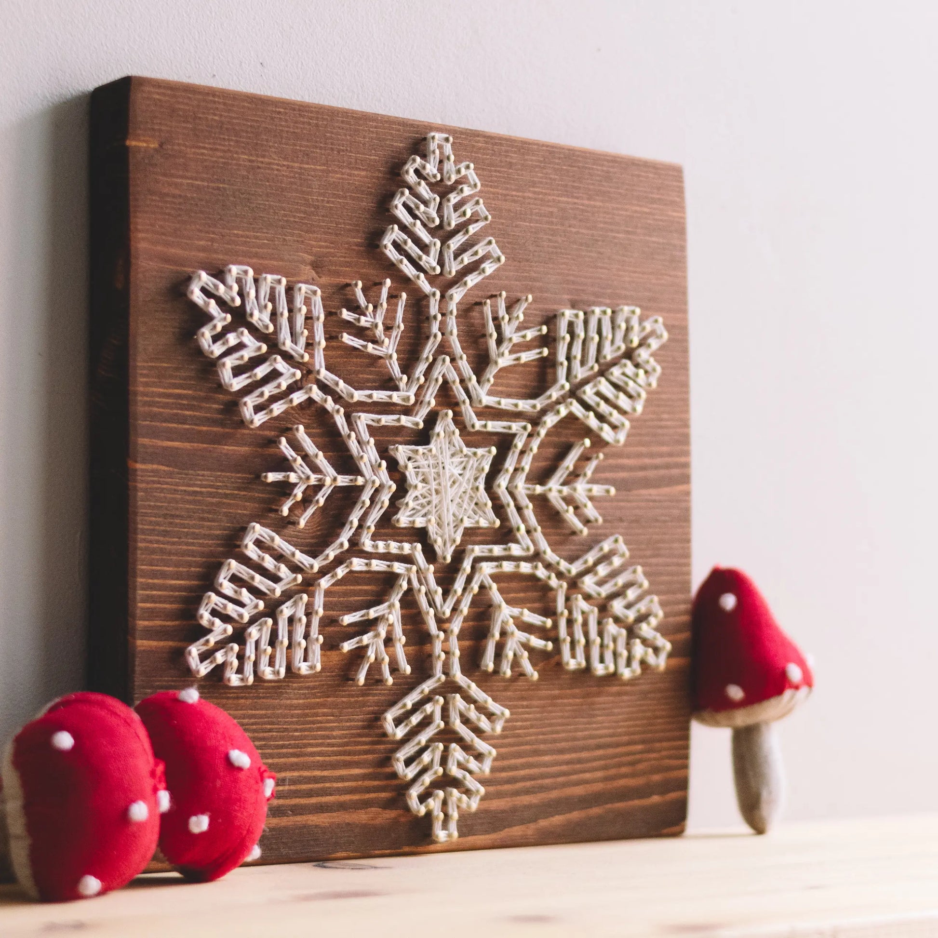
| the dark stained wood plaque at (393, 466) depth | 56.0 cm |
| viewer distance to the red plush toy with white dots at (746, 685) | 58.8 cm |
| farthest of the red mushroom cap at (207, 785) and the spot at pixel (613, 421) | the spot at pixel (613, 421) |
| estimated 3D distance, the red plush toy with white dots at (746, 685) to the red mushroom cap at (207, 785) | 19.2 cm |
| 3D dist the dark stained wood plaque at (393, 466) to the snowflake center star at (445, 487) | 1.8 cm |
| the snowflake center star at (445, 487) observed depth | 56.5 cm |
| depth of the spot at pixel (647, 788) | 60.1 cm |
